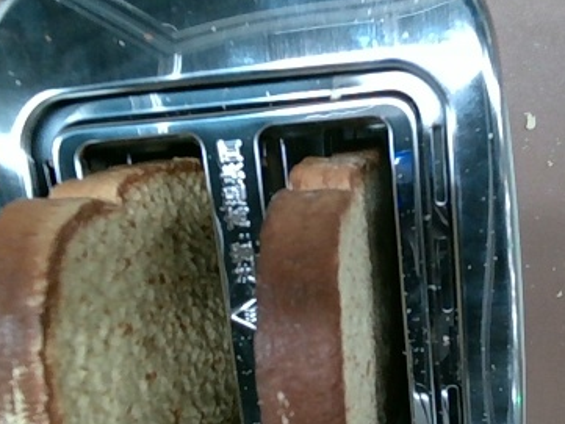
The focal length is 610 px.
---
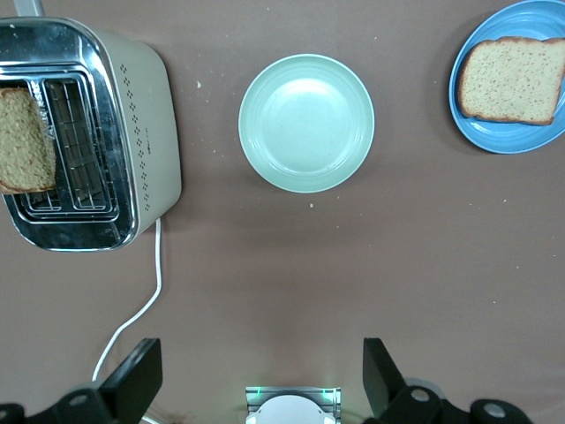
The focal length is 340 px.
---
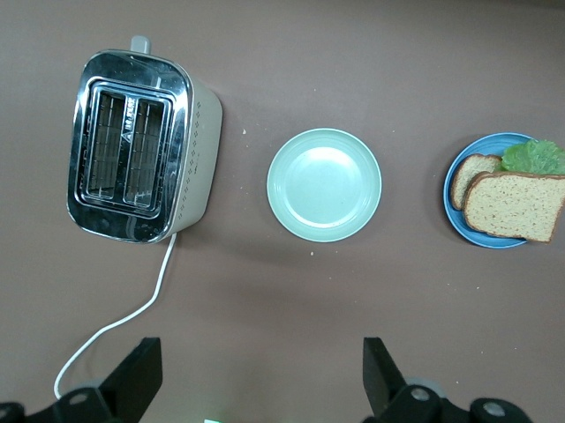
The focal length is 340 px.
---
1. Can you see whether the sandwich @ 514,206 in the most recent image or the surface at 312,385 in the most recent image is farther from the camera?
The surface at 312,385 in the most recent image
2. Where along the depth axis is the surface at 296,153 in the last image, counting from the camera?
About 609 millimeters
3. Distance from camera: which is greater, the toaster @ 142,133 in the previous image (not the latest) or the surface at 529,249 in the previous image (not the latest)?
The surface at 529,249 in the previous image (not the latest)
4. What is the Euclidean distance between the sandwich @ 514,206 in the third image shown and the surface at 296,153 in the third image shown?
About 372 millimeters
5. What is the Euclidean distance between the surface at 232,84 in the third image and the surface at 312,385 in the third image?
About 599 millimeters
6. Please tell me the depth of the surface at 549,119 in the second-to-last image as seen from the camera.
About 486 millimeters
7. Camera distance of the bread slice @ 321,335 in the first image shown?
About 126 millimeters
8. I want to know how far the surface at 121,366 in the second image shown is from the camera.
About 124 millimeters
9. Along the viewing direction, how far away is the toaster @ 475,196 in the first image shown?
About 161 millimeters
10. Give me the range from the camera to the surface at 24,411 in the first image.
About 138 millimeters
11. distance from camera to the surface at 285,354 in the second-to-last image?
About 676 millimeters
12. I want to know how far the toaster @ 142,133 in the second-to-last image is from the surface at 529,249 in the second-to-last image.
About 633 millimeters
